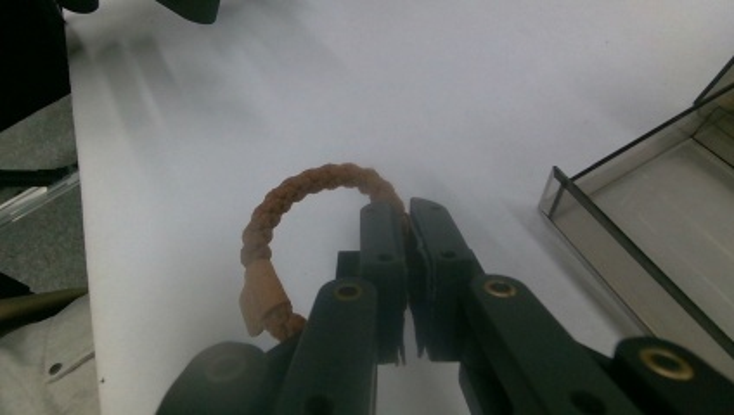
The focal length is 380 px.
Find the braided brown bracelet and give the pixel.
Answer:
[286,203]

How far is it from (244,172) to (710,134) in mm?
200

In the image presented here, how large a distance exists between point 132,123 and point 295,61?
0.10 meters

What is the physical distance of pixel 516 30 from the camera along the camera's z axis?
0.20 metres

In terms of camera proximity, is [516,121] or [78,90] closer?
[516,121]

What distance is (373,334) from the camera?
0.06 m

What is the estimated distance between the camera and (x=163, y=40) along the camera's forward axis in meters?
0.26

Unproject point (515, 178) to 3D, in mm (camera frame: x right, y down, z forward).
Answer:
(62, -12, 157)

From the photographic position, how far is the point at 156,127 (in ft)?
0.72

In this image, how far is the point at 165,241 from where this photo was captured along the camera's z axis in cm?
17.9

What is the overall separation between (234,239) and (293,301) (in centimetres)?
4.4

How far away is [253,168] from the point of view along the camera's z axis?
0.620 feet

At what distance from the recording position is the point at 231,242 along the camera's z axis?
171 mm

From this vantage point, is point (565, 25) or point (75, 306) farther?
point (75, 306)

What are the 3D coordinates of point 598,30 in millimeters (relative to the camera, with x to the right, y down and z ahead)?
(115, -88, 185)

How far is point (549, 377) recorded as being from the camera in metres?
0.05

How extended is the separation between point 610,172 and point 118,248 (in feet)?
0.73

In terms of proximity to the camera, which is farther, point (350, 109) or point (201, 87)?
point (201, 87)
